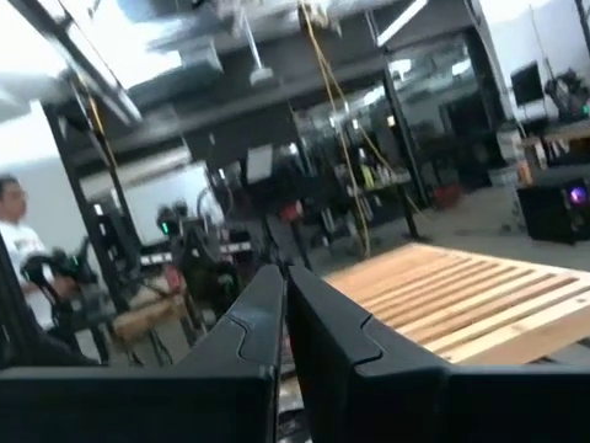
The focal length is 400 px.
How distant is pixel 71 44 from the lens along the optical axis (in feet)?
8.58

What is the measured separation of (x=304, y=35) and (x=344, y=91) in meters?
0.67

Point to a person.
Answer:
(9, 246)

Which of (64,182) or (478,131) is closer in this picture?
(64,182)

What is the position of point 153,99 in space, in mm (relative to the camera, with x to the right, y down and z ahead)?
(-1266, -1091, 3446)

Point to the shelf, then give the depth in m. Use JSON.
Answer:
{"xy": [477, 302], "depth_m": 0.434}

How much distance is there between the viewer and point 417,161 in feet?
13.42

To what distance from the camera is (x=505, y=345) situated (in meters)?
0.35

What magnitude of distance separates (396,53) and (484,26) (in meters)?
0.86

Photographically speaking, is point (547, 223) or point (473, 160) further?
point (473, 160)

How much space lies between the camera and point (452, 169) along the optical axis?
4121 millimetres

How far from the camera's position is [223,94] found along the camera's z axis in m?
3.63

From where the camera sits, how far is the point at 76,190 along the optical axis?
238.9 centimetres

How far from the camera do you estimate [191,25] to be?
318.1 centimetres

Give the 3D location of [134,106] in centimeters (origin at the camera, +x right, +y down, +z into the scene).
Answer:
(-140.8, -101.0, 337.8)

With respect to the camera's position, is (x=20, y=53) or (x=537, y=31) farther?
(x=537, y=31)

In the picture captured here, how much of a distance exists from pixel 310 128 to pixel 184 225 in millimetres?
3403

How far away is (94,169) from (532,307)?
3431mm

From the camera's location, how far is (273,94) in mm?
3761
